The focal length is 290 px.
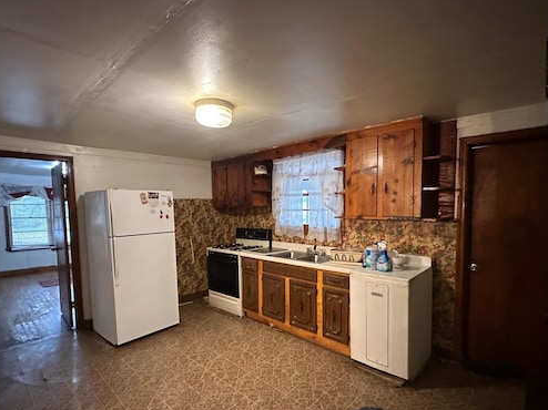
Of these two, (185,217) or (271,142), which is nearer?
(271,142)

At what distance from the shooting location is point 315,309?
298 cm

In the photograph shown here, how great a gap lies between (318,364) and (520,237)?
209cm

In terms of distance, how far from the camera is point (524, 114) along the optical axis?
230 centimetres

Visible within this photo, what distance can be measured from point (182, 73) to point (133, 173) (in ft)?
9.14

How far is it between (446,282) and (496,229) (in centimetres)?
64

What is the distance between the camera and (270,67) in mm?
1713

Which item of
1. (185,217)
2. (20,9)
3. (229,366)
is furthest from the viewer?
(185,217)

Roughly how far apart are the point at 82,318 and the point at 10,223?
204 inches

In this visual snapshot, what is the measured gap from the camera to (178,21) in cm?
132

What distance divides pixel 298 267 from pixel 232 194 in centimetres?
184

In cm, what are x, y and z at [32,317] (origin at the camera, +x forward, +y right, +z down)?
(420, -341, 162)

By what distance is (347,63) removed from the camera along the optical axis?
65.8 inches

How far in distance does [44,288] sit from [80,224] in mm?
3350

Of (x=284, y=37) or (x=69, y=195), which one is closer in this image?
(x=284, y=37)

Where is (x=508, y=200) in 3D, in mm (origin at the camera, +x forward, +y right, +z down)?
(2362, 2008, -36)

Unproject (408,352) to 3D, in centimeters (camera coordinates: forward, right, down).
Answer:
(222, 111, 122)

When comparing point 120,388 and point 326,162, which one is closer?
point 120,388

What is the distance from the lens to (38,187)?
7367mm

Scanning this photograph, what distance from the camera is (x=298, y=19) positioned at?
1.30 meters

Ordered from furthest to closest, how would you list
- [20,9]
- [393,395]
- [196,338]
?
[196,338]
[393,395]
[20,9]

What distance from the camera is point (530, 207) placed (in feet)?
7.44

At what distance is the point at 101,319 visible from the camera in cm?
339
